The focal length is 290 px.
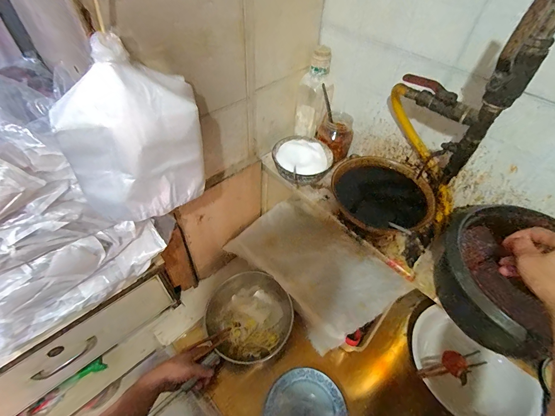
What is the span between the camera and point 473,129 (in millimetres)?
450

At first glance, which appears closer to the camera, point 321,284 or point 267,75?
point 267,75

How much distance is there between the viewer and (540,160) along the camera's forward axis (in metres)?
0.485

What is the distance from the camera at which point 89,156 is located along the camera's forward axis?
41.6 centimetres

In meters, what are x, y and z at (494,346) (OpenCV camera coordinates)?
(0.357, 0.228, 0.471)

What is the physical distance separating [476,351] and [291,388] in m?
0.478

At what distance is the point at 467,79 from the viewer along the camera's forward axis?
49.6cm

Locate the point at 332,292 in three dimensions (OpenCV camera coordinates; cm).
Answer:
(14.5, 22.3, 75.1)

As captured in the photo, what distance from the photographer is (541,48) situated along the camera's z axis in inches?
13.74

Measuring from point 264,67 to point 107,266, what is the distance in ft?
1.704

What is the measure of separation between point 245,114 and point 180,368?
56.2 centimetres

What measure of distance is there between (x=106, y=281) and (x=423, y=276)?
2.031 ft

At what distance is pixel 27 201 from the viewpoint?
0.432 meters

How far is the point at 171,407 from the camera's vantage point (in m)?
1.299

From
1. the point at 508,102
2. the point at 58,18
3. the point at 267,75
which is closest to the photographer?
the point at 508,102

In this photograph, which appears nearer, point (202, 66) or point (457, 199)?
point (202, 66)

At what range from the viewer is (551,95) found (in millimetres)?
427

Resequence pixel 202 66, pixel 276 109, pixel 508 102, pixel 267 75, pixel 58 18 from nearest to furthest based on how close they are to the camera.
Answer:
pixel 508 102, pixel 202 66, pixel 267 75, pixel 276 109, pixel 58 18

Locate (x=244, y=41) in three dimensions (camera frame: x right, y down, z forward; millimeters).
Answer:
(-60, -306, 525)

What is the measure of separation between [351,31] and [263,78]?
20.4cm

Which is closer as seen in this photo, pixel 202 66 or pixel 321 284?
pixel 202 66

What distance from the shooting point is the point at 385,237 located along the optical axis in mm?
609

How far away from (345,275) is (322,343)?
18.5cm
